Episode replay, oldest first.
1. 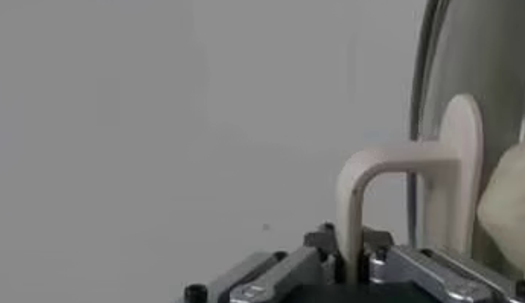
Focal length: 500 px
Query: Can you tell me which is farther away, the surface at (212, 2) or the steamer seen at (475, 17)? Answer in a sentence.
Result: That's the surface at (212, 2).
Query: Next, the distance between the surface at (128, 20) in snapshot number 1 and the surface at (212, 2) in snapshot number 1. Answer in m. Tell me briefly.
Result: Approximately 0.080 meters.
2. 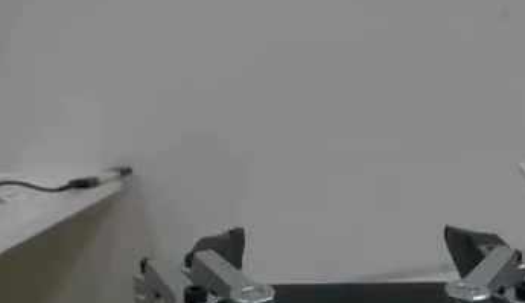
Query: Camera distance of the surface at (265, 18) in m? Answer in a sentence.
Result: I'd say 0.670 meters.
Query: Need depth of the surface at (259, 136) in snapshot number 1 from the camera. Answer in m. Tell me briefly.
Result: 0.484 meters from the camera.
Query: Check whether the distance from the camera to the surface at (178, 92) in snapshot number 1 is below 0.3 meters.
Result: no
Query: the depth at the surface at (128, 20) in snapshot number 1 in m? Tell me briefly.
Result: 0.471 meters or so.
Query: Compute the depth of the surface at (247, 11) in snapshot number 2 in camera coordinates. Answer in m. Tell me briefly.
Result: Roughly 0.674 meters.
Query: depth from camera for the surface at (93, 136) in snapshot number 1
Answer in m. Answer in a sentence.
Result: That's 0.499 meters.
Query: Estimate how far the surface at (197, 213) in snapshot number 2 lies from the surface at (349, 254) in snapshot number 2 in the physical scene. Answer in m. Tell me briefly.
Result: Somewhere around 0.223 meters.
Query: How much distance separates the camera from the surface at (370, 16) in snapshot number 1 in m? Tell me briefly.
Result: 0.451 meters from the camera.
